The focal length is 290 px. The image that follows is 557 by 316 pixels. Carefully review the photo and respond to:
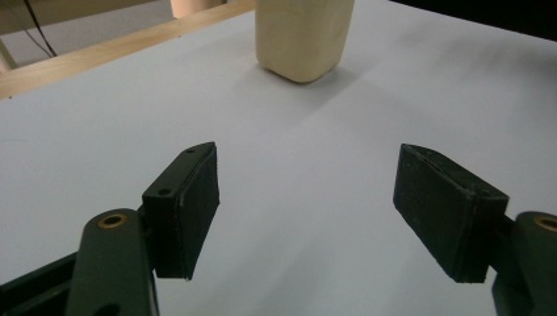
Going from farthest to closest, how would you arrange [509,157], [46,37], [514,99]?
[46,37] > [514,99] > [509,157]

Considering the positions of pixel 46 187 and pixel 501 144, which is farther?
pixel 501 144

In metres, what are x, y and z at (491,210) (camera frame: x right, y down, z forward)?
(0.051, 0.013, 0.067)

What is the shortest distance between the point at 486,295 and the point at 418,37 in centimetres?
39.1

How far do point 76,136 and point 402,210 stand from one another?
254 millimetres

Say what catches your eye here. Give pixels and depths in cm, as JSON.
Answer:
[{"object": "cup", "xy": [302, 34], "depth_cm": 27.1}]

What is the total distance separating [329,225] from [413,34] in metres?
0.39

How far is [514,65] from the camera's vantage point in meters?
0.38

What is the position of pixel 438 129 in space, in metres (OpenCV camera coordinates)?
(0.156, -0.027, 0.273)

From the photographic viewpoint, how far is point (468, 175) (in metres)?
0.08

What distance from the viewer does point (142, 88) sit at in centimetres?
29.1

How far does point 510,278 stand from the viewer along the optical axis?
6.3 cm

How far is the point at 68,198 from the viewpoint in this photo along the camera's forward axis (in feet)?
0.63

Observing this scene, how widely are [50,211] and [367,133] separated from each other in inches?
9.86

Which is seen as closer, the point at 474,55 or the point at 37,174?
the point at 37,174

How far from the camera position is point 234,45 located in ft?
1.23

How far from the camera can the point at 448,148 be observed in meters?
0.26

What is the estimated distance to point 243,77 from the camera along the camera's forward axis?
318mm
